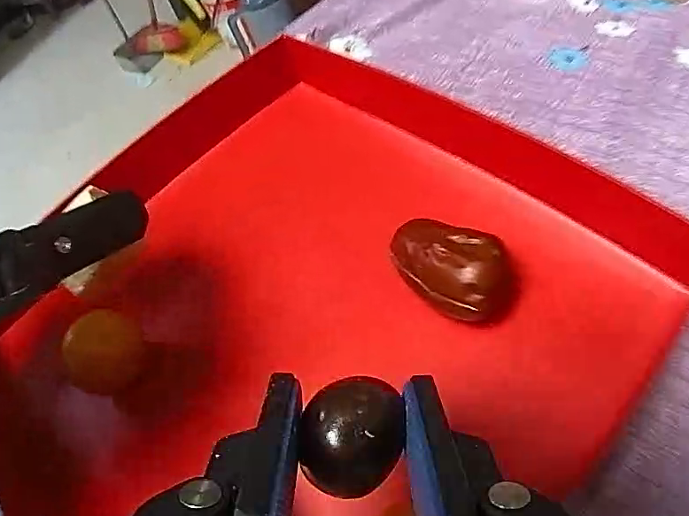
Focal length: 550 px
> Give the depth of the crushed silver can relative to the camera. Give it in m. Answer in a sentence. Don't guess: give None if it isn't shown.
None
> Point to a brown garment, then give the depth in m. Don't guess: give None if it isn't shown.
None
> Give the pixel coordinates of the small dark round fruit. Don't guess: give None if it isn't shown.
(351, 437)
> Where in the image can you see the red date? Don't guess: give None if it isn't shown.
(448, 269)
